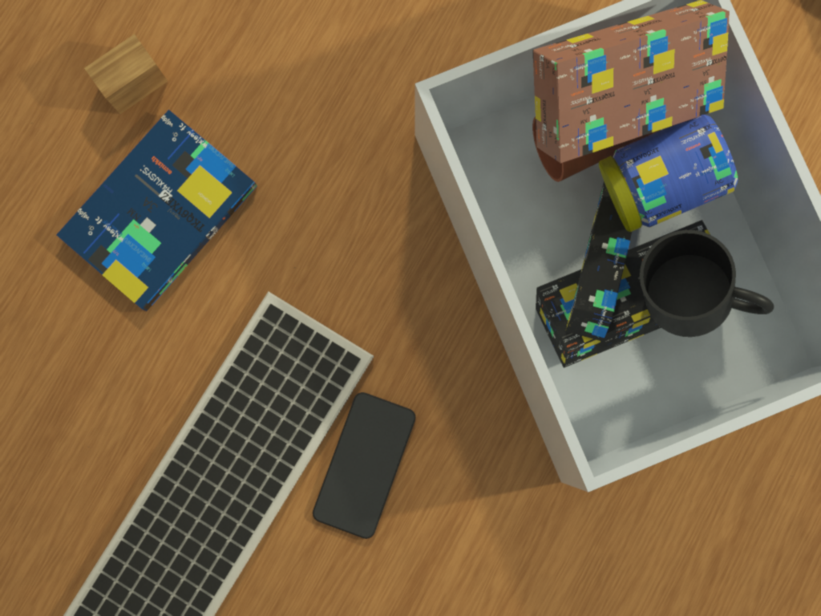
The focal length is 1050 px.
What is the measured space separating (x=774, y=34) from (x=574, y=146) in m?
0.367

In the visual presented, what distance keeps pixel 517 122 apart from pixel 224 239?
0.339m

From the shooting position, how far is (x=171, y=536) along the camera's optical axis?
106.9 centimetres

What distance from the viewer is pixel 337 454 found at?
1.087m

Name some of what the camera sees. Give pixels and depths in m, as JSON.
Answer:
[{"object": "mug", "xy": [693, 284], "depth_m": 1.009}, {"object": "block", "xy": [126, 74], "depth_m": 1.087}]

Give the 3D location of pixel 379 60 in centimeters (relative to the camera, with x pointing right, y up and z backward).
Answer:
(-3.4, 26.9, -114.3)

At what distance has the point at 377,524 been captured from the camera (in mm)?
1079

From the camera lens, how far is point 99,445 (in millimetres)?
1097

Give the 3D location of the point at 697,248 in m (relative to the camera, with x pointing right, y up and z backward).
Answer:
(0.270, 0.056, -0.988)

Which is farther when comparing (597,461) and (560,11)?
(560,11)

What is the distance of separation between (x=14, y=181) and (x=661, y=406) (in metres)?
0.729

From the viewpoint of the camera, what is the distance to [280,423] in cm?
108.5

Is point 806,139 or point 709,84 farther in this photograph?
point 806,139

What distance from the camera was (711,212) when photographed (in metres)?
1.120

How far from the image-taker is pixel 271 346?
3.589 ft

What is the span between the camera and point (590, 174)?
1.125 meters

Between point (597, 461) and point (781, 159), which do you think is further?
point (597, 461)

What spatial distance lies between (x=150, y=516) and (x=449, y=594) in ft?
1.038
